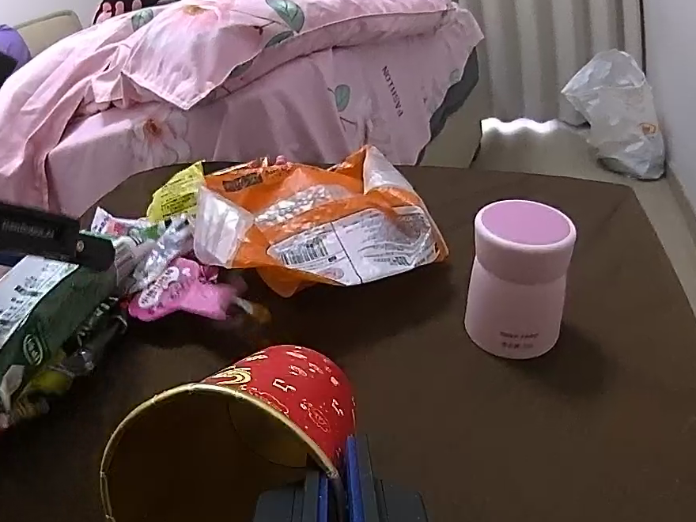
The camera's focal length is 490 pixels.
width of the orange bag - 5.3 inches
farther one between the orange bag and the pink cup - the orange bag
